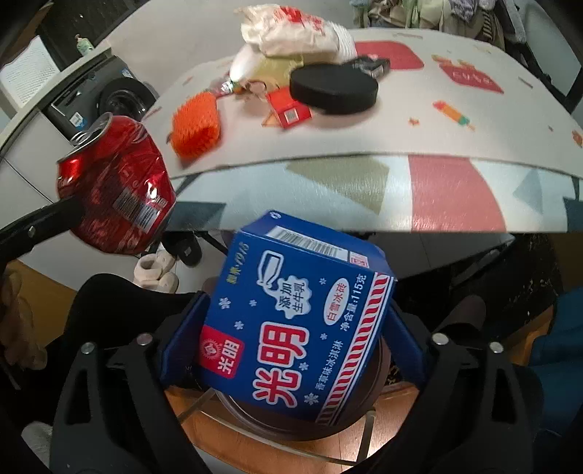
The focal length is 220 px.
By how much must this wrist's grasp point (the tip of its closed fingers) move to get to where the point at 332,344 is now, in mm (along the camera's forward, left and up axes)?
(-43, -16, -10)

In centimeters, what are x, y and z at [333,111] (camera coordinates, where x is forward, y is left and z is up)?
(18.5, -3.9, 11.4)

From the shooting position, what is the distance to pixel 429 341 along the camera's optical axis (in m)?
0.067

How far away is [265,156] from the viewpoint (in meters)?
0.201

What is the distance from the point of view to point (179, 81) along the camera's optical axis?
0.492m

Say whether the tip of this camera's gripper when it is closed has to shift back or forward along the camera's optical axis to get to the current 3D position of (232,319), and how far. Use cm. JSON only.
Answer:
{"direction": "back", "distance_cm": 3.8}

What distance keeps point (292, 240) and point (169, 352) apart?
0.227 feet

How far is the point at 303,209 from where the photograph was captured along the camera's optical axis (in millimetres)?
170

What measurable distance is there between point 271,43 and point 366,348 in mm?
263

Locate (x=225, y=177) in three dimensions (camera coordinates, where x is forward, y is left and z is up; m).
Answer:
(0.207, 0.064, 0.055)

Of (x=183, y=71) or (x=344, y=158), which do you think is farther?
(x=183, y=71)

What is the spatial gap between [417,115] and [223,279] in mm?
217

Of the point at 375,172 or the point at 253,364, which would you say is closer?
the point at 253,364

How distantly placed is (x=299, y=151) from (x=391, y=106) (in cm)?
11.1

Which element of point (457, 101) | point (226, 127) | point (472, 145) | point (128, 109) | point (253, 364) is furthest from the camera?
point (128, 109)

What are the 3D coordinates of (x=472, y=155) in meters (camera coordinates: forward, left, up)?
(0.136, -0.154, 0.067)

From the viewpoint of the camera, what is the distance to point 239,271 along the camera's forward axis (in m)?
0.094

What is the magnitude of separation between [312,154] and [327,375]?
0.539ft

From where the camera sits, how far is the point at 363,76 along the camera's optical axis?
0.609ft

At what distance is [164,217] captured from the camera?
0.150 m

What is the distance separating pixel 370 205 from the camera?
15.4cm

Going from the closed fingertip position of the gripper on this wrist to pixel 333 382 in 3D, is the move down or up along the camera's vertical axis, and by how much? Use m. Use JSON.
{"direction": "down", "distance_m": 0.030}

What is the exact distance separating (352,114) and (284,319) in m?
0.197

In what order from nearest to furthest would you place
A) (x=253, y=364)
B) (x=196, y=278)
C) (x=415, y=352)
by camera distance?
(x=415, y=352)
(x=253, y=364)
(x=196, y=278)

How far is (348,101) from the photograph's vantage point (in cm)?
17.3

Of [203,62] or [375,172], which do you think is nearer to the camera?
[375,172]

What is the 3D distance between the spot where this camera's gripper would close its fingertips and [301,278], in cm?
4.2
